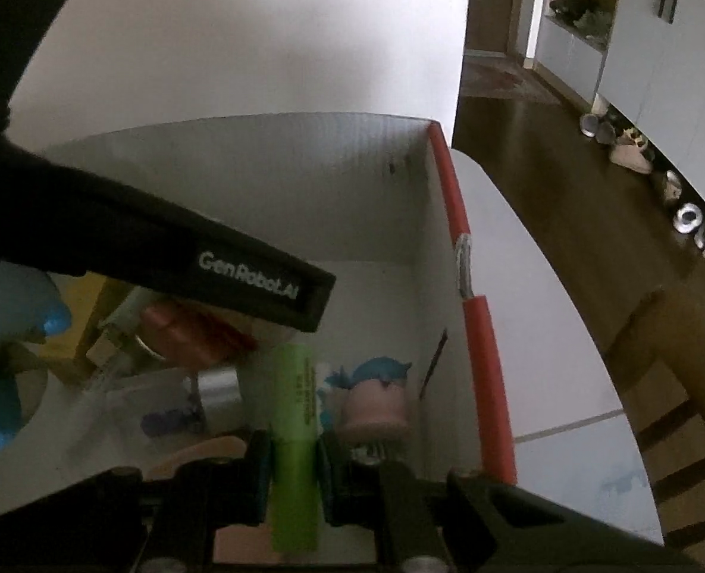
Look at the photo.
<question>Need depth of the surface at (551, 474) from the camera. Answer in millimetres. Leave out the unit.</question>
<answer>199</answer>
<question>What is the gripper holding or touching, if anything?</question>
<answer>The gripper is holding a green cylindrical object that resembles a battery.</answer>
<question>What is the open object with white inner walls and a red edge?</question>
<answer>It is a box containing assorted small items.</answer>
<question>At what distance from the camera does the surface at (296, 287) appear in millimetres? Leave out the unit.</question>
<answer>131</answer>
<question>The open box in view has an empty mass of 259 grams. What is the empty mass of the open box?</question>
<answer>259 grams</answer>
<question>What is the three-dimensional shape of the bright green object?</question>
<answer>Cylinder</answer>
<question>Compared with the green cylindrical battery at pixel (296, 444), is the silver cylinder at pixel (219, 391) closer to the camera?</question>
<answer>no</answer>
